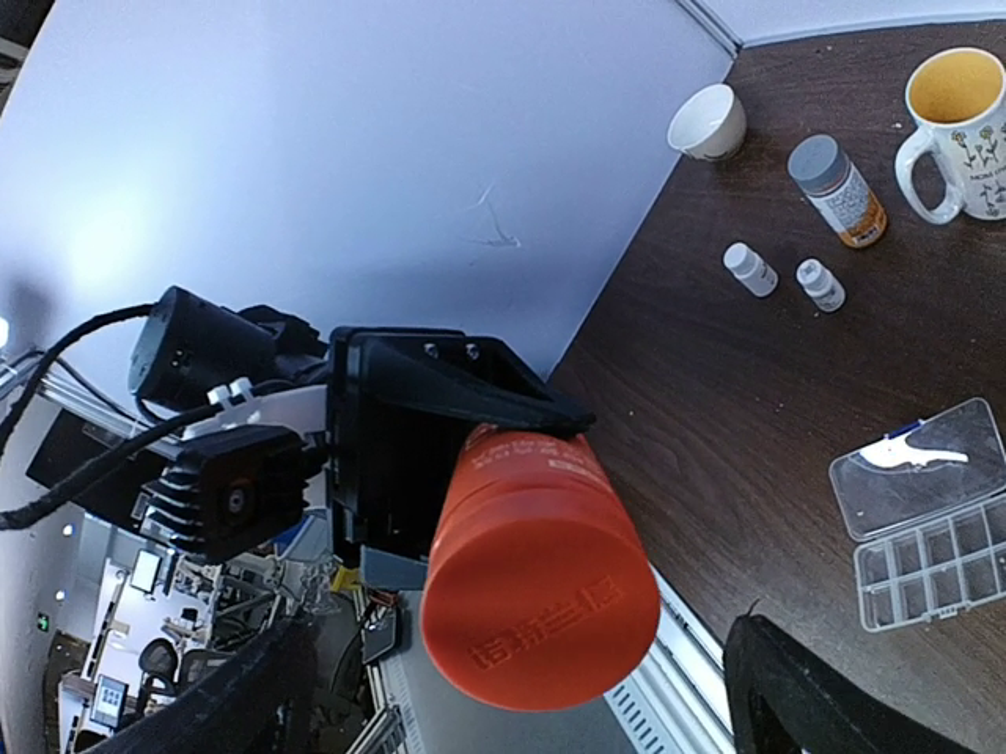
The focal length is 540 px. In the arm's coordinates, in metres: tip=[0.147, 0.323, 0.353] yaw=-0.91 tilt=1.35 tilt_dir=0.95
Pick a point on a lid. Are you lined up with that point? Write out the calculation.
Lid: pixel (937, 464)
Where the gripper would land, going straight down: (586, 668)
Offset right in the picture ≈ 0.062 m
Offset up in the picture ≈ 0.135 m
Picture right, in the arm's axes = (cos(yaw), sin(yaw)) = (cos(-0.91), sin(-0.91)) = (0.614, -0.790)
Picture up, in the arm's axes = (-sin(yaw), cos(yaw)) = (0.790, 0.614)
Move = offset right · picture right + offset up · picture up = 0.062 · (0.614, -0.790) + 0.135 · (0.790, 0.614) = (0.145, 0.034) m
Target = tip + move = (0.147, 0.323) + (0.145, 0.034) = (0.292, 0.357) m
Length of the move = √(0.145² + 0.034²) = 0.149 m
Lined up (within 0.02 m)? 0.149 ≥ 0.02, so no
